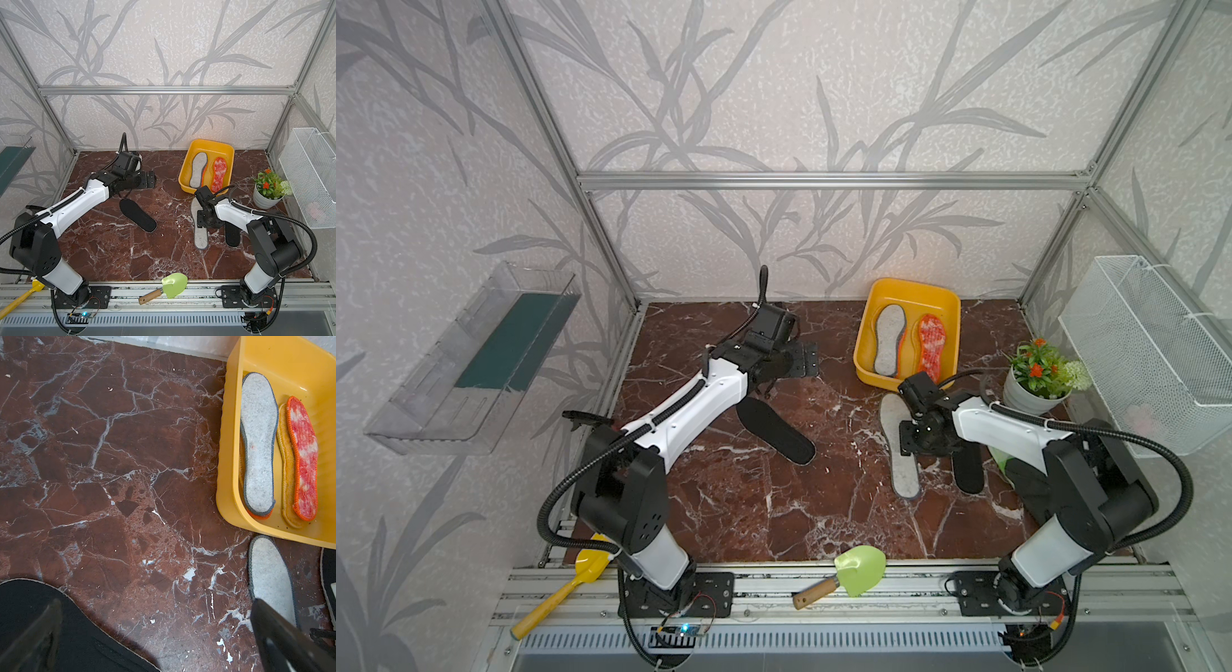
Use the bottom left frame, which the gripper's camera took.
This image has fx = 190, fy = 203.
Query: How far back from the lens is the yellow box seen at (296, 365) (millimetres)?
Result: 393 millimetres
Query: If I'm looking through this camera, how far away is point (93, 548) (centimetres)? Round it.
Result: 24 centimetres
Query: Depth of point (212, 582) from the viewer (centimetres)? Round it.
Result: 29 centimetres
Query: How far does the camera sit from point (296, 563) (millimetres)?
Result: 350 millimetres
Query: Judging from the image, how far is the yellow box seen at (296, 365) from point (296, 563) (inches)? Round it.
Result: 14 inches
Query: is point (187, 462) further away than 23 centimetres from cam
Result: yes
